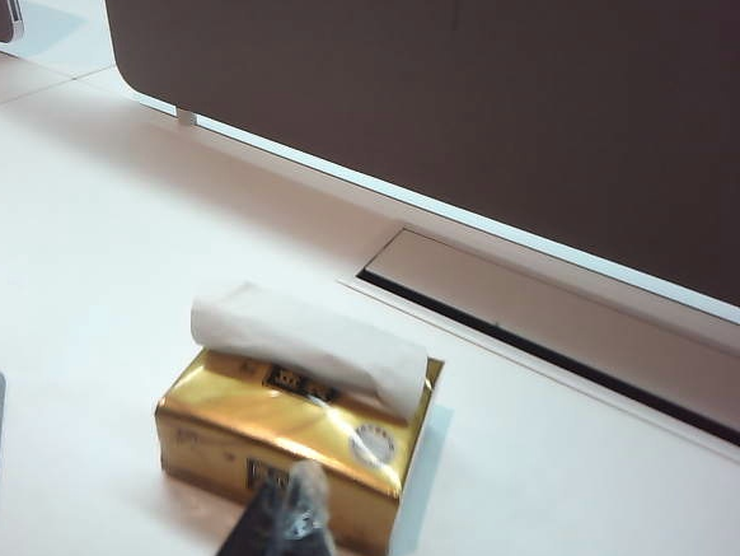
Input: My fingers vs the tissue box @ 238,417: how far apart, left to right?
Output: left 4.6 cm
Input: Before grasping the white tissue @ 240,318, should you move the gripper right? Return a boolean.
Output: false
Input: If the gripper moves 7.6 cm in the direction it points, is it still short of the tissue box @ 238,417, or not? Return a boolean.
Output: true
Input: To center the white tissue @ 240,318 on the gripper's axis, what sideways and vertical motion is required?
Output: left 4.9 cm; down 10.7 cm
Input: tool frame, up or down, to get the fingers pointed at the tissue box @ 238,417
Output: down
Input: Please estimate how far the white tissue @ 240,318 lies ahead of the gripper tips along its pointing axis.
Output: about 18.6 cm
